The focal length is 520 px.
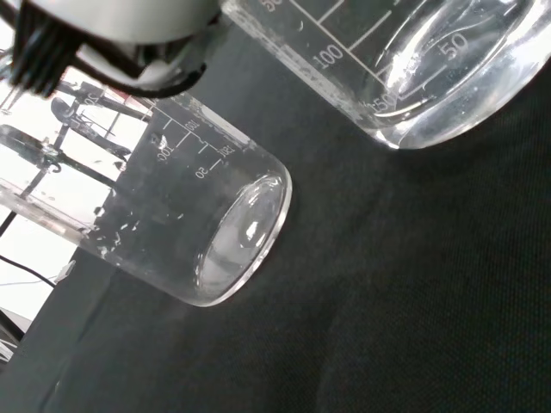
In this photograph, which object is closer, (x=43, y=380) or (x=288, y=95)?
(x=288, y=95)

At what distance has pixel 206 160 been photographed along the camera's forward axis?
6.54 inches

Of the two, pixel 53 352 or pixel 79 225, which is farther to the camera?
pixel 53 352

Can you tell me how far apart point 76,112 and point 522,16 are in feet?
0.371

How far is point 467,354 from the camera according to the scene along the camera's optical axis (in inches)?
3.44

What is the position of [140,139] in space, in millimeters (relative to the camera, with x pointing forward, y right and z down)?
(157, -41, -20)

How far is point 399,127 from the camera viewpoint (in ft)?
0.407

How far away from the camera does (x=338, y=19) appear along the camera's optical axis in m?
0.105

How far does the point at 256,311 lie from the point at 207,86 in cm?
31.5

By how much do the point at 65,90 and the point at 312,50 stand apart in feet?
0.238

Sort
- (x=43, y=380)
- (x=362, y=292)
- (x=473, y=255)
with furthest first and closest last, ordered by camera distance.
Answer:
(x=43, y=380) → (x=362, y=292) → (x=473, y=255)

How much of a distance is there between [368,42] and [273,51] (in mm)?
24

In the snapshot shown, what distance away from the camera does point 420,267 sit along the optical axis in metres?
0.108

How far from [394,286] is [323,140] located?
0.275 ft

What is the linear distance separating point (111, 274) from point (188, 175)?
0.637 ft

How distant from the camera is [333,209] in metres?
0.151

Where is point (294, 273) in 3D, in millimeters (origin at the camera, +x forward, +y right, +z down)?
(148, 5, 19)

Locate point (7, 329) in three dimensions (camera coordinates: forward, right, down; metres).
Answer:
(0.873, -0.445, 0.202)

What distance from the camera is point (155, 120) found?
157 millimetres

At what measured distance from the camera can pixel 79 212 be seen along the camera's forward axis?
0.160 m

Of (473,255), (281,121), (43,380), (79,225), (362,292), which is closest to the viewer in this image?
(473,255)

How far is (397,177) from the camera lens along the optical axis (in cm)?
13.4

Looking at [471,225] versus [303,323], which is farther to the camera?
[303,323]
